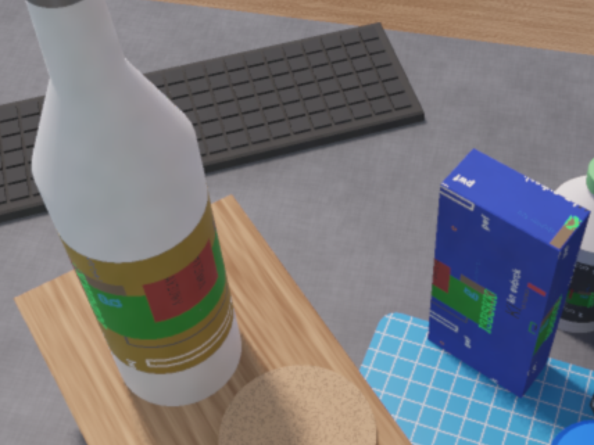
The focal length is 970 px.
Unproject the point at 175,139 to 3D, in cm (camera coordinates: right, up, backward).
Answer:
(-5.4, 3.7, -44.3)

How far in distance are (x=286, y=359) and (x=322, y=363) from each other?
0.074ft

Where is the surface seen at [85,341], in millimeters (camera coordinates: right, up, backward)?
(-132, -75, -617)

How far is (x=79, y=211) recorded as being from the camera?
1.438 feet

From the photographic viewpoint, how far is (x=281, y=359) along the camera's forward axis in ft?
1.96

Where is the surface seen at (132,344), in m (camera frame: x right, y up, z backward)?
(-0.088, -0.066, -0.530)

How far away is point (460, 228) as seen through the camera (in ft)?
2.00

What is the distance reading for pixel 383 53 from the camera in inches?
36.13

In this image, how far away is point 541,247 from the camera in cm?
56.6

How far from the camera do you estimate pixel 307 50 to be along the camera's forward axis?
0.93 meters

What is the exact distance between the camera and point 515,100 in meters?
0.89

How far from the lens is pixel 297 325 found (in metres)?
0.61

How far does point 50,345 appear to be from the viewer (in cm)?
61.6
